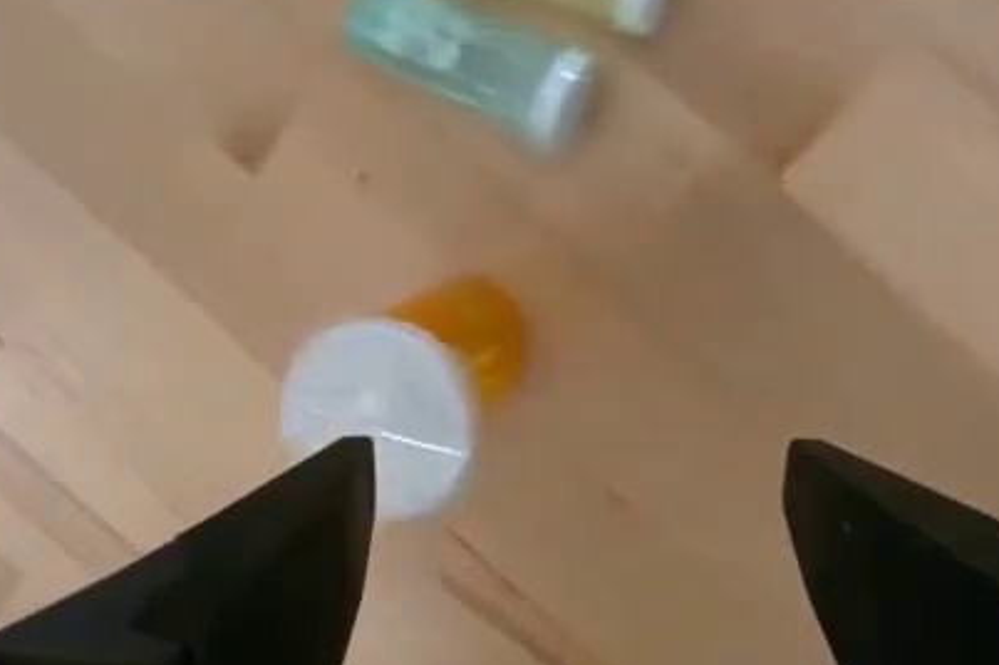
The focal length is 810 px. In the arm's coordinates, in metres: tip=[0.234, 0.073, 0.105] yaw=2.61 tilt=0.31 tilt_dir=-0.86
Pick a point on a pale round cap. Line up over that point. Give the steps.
Pale round cap: at (556, 107)
Where the gripper would land: (678, 301)
Gap right in the image ≈ -0.028 m
Gap up in the image ≈ 0.047 m
Image right, in the arm's axes = (cos(yaw), sin(yaw)) = (cos(2.61), sin(2.61)) = (-0.862, 0.507)
Image up, in the arm's axes = (-sin(yaw), cos(yaw)) = (-0.507, -0.862)
Move = gap right · image right + gap up · image up = -0.028 · (-0.862, 0.507) + 0.047 · (-0.507, -0.862) = (0.000, -0.055) m
Target = tip + move = (0.234, 0.073) + (0.000, -0.055) = (0.234, 0.018) m
Distance to move = √(0.000² + (-0.055)²) = 0.055 m
Lined up to begin with (within 0.02 m)? 0.055 ≥ 0.02, so no
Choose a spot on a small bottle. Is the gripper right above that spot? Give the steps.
Small bottle: at (484, 60)
Where the gripper would land: (678, 301)
Gap right in the image ≈ -0.047 m
Gap up in the image ≈ 0.058 m
Image right, in the arm's axes = (cos(yaw), sin(yaw)) = (cos(2.61), sin(2.61)) = (-0.862, 0.507)
Image up, in the arm's axes = (-sin(yaw), cos(yaw)) = (-0.507, -0.862)
Move = gap right · image right + gap up · image up = -0.047 · (-0.862, 0.507) + 0.058 · (-0.507, -0.862) = (0.011, -0.074) m
Target = tip + move = (0.234, 0.073) + (0.011, -0.074) = (0.245, -0.001) m
Distance to move = √(0.011² + (-0.074)²) = 0.075 m
Lined up (within 0.02 m)? 0.075 ≥ 0.02, so no
